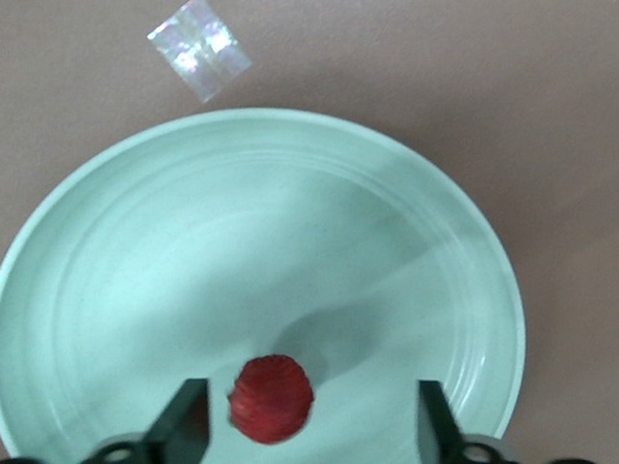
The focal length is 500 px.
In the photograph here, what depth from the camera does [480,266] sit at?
190 millimetres

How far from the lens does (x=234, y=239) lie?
0.198 metres

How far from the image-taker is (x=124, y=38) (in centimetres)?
18.0

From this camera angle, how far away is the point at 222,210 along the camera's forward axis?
19.4 cm

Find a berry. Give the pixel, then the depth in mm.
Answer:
(271, 397), 191 mm

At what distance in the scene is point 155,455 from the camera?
0.402ft

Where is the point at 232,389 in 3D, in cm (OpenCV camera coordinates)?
(-2.9, 6.0, 19.6)

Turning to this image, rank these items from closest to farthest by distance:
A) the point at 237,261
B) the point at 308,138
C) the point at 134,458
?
the point at 134,458
the point at 308,138
the point at 237,261

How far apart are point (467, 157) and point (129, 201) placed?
0.131 meters

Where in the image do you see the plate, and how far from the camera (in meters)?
[96, 285], 0.198 meters

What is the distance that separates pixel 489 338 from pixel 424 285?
1.32 inches

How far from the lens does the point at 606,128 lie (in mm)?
195

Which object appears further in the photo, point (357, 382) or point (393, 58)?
point (357, 382)

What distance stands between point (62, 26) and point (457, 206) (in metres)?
0.155

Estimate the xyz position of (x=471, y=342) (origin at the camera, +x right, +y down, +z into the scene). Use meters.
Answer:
(0.067, 0.046, 0.204)

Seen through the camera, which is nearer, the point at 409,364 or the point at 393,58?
the point at 393,58

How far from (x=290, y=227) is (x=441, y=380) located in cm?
9.3

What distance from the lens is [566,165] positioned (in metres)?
0.199

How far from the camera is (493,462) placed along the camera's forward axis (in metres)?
0.108
